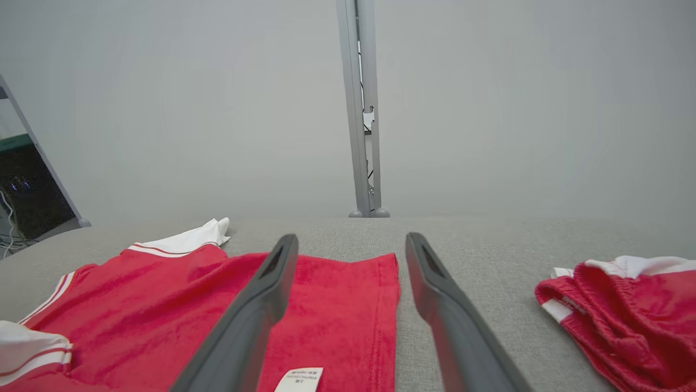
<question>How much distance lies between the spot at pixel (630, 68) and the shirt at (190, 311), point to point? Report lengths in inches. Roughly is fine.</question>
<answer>33 inches</answer>
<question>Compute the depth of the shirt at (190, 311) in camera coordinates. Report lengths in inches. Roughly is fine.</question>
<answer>10 inches</answer>
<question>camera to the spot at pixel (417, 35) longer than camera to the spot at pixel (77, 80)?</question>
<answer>nope</answer>
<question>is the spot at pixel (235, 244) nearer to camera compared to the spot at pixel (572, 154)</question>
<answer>yep</answer>
